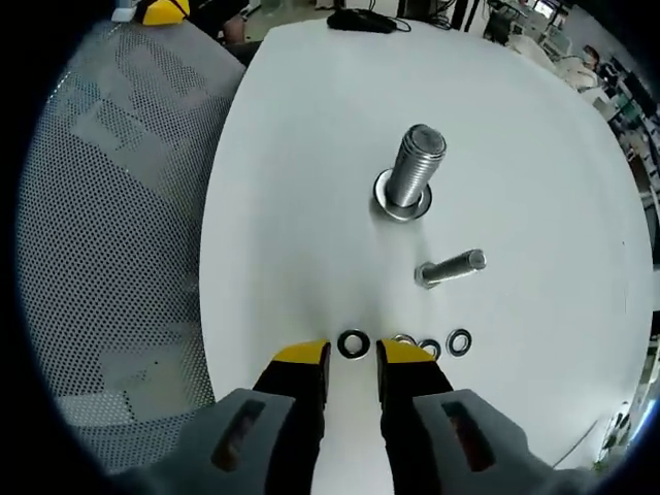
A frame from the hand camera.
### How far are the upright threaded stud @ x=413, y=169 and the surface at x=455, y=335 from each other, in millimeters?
109 millimeters

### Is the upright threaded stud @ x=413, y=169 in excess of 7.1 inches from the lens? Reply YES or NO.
NO

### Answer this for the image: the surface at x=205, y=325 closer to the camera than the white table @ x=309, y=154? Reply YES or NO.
YES

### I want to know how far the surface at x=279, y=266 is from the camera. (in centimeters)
13.6 centimeters

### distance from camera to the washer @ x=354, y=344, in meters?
0.125 meters

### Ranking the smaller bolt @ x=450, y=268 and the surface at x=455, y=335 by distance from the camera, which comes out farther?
The surface at x=455, y=335

